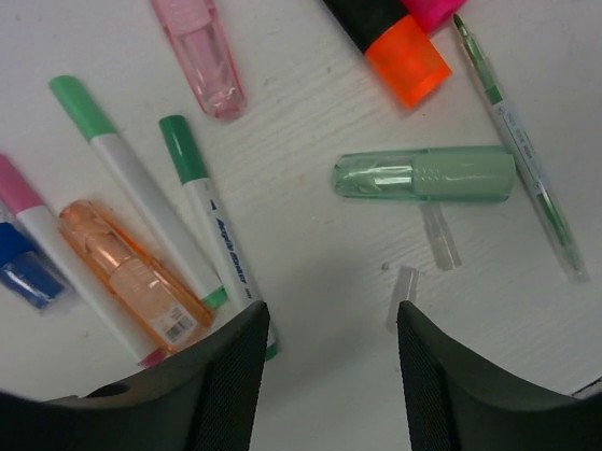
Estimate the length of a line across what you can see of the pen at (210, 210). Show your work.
Actual span ≈ 1.4 cm
Opposite edges: (195, 217), (223, 205)
Apparent span = sqrt((223 - 195)^2 + (217 - 205)^2) = 30 px
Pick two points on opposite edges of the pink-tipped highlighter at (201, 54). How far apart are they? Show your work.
Actual span ≈ 2.2 cm
Opposite edges: (181, 64), (227, 43)
Apparent span = sqrt((227 - 181)^2 + (64 - 43)^2) = 51 px
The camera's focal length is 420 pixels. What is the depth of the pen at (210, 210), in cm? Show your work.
Distance from the camera = focal length * actual span / apparent span = 420 * 1.4 / 30 = 19.6 cm
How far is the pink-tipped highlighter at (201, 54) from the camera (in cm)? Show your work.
Distance from the camera = focal length * actual span / apparent span = 420 * 2.2 / 51 = 18.1 cm
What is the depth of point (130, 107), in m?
0.193
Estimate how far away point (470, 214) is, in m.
0.210
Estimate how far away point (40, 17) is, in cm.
18.5
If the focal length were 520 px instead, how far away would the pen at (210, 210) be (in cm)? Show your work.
Distance from the camera = focal length * actual span / apparent span = 520 * 1.4 / 30 = 24.3 cm
